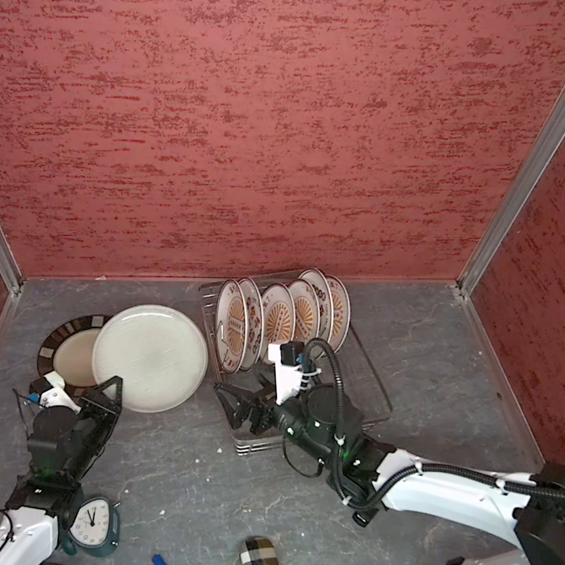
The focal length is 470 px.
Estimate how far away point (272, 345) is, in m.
0.703
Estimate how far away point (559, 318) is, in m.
0.953
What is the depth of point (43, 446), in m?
0.611
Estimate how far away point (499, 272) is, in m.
1.175
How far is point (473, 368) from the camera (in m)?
1.087
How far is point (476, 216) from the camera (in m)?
1.138
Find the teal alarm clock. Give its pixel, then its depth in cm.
(112, 545), 79.6 cm
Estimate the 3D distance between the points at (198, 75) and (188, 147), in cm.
14.8
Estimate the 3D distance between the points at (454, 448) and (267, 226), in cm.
63.1
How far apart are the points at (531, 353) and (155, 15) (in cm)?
101.4
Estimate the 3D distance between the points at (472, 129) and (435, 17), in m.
0.252
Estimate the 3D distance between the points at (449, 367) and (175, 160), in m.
0.766
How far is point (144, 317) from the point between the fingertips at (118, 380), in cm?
12.7
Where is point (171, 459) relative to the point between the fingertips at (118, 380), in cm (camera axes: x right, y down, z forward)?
8.6, 16.5, 9.0
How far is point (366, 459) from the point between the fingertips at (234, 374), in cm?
25.0
